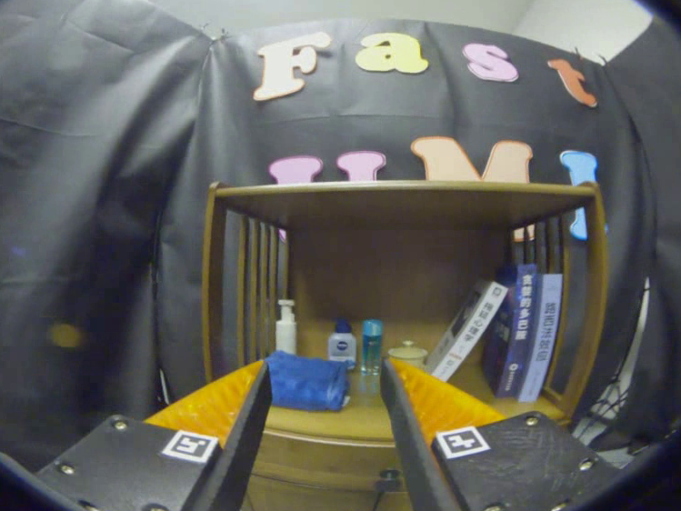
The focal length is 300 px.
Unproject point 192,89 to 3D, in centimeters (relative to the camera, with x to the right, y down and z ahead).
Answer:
(-51.1, -66.3, 78.7)

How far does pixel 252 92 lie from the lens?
0.815 m

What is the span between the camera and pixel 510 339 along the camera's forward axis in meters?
0.412

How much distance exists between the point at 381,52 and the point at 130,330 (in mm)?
1255

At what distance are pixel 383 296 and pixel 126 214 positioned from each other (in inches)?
27.49

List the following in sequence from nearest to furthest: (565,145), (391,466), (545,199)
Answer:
(391,466) → (545,199) → (565,145)

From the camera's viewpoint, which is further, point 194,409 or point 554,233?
point 554,233

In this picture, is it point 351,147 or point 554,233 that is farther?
point 351,147

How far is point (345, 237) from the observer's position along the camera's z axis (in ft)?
2.303

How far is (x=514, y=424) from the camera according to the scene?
6.7 cm

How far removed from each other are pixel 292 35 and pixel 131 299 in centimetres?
118.2

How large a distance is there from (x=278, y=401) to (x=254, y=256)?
0.962ft

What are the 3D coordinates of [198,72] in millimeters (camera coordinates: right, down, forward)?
(-520, -781, 808)

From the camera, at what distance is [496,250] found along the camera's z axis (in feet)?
2.110

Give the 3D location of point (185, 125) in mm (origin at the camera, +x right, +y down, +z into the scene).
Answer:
(-485, -472, 762)

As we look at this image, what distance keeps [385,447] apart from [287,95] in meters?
1.014

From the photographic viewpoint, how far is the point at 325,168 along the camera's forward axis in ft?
2.469

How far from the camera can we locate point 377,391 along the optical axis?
50.4 cm

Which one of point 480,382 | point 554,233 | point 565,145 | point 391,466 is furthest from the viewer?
point 565,145

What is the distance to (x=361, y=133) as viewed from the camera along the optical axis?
29.24 inches

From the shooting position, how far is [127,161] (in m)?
0.604

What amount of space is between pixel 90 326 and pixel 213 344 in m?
0.469
